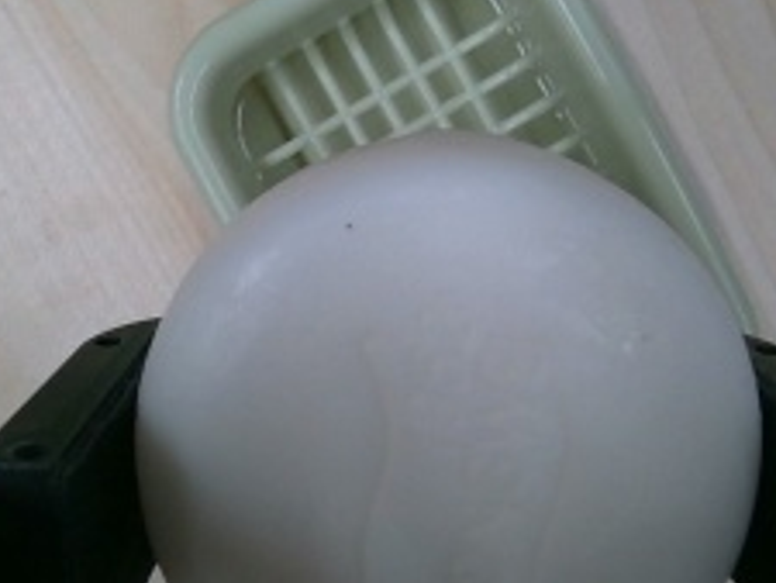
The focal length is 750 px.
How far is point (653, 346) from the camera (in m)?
0.07
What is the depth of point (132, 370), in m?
0.09
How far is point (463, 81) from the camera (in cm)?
16.4
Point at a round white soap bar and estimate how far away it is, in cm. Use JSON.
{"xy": [450, 398], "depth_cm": 6.8}
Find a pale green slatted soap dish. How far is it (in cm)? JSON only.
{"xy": [429, 32], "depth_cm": 16.7}
